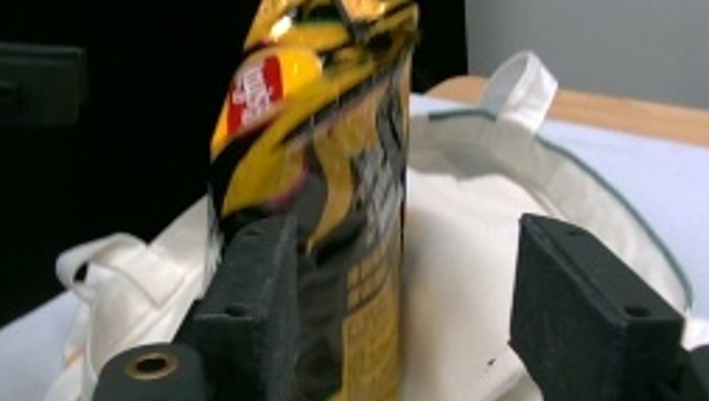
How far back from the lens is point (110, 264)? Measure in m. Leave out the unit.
0.33
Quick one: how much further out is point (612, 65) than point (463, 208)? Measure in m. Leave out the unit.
1.22
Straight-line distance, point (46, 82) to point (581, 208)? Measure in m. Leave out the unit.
0.24
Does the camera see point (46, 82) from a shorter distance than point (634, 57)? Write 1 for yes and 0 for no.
1
